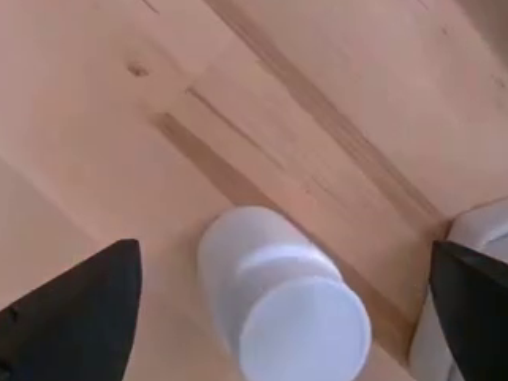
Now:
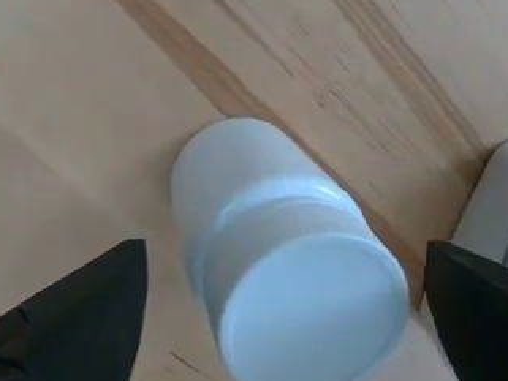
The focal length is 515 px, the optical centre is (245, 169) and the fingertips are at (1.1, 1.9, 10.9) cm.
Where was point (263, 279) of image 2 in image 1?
[268, 310]
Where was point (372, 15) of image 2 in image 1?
[342, 124]
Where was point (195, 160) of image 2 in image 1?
[214, 237]
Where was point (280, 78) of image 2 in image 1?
[276, 174]
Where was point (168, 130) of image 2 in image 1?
[192, 216]
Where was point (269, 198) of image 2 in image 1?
[270, 258]
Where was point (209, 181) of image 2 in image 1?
[225, 249]
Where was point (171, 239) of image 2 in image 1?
[199, 300]
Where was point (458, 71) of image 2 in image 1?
[414, 163]
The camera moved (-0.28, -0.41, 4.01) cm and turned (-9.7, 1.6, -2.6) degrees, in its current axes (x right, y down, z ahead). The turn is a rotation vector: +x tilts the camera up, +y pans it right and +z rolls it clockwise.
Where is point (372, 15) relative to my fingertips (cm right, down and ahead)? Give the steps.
Match in image 1: (342, 124)
Lens distortion: small
Corrected for the turn = (342, 124) rotated by (9.7, -1.6, 2.6) degrees = (334, 39)
Parallax in x = 334 - 372 = -38 px
Pixels from centre = 334 - 245 = 89 px
Depth = (focal length * move right - pixels from centre * move ahead) / parallax = (515 * (-0.28) - 89 * 4.01) / (-38) = (-144.2 - 356.89) / (-38) = -501.09 / (-38) = 13.2 cm
Right of the camera = (x - centre x) * depth / focal length = (372 - 245) * 13.2 / 515 = 3.3 cm
Down from the camera = (y - centre y) * depth / focal length = (15 - 169) * 13.2 / 515 = -3.9 cm
Offset = (right, down, depth) - fingertips = (3.3, -3.9, 13.2) - (1.1, 1.9, 10.9) = (2.2, -5.8, 2.3) cm
Would closing now pinch that exact spot? no
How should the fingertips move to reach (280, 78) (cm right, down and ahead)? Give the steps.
Match in image 1: (276, 174)
Lens distortion: small
Corrected for the turn = (276, 174) rotated by (9.7, -1.6, 2.6) degrees = (264, 87)
Parallax in x = 264 - 280 = -16 px
Pixels from centre = 264 - 245 = 19 px
Depth = (focal length * move right - pixels from centre * move ahead) / parallax = (515 * (-0.28) - 19 * 4.01) / (-16) = (-144.2 - 76.19) / (-16) = -220.39 / (-16) = 13.8 cm
Right of the camera = (x - centre x) * depth / focal length = (280 - 245) * 13.8 / 515 = 0.9 cm
Down from the camera = (y - centre y) * depth / focal length = (78 - 169) * 13.8 / 515 = -2.4 cm
Offset = (right, down, depth) - fingertips = (0.9, -2.4, 13.8) - (1.1, 1.9, 10.9) = (-0.2, -4.3, 2.9) cm
Would closing now pinch that exact spot? no
